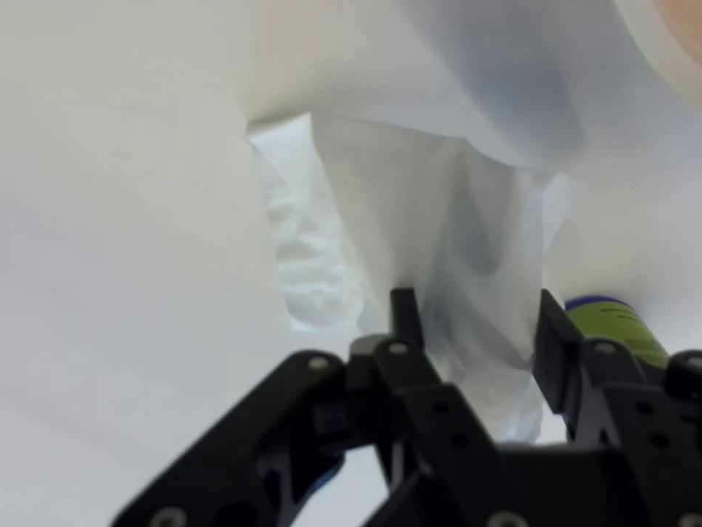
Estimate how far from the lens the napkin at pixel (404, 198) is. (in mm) 169 mm
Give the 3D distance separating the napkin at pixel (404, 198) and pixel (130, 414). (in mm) 208 mm
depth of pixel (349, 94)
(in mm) 200 mm
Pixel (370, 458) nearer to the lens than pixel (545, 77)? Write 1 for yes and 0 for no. 0
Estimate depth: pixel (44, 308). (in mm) 253 mm
